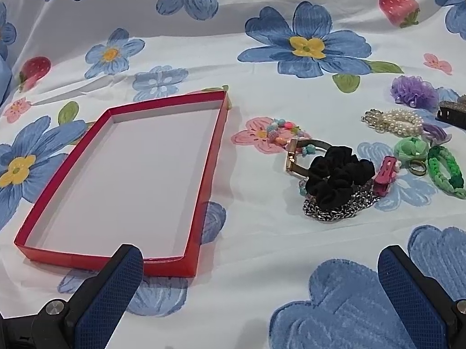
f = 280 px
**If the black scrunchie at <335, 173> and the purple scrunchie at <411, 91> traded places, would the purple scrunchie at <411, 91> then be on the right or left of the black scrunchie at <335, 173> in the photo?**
left

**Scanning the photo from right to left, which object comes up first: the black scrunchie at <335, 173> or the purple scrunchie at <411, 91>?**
the purple scrunchie

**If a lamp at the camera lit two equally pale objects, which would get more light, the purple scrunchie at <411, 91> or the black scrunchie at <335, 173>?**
the black scrunchie

